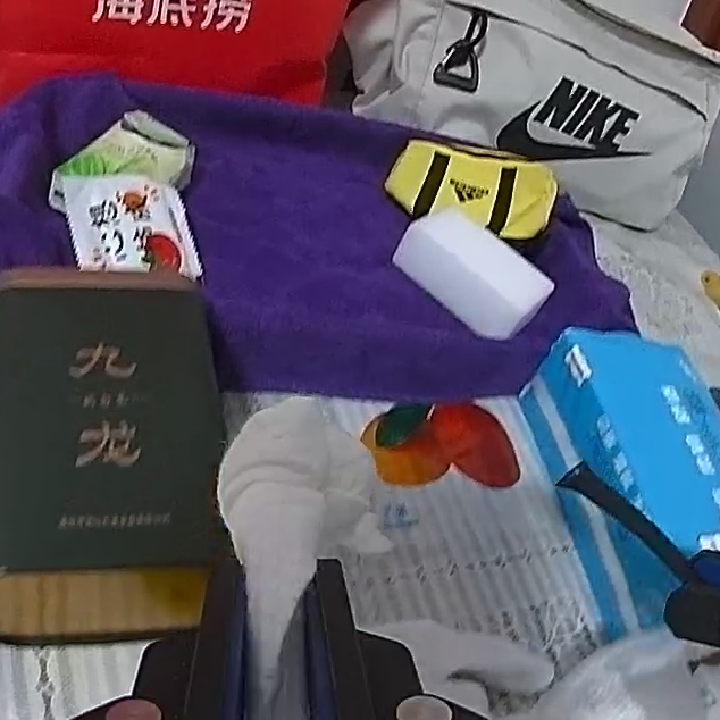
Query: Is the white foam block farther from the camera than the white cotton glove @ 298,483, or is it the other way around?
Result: white foam block
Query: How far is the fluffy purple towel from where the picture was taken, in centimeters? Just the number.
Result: 39.5
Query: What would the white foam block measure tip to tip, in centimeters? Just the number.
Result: 8.1
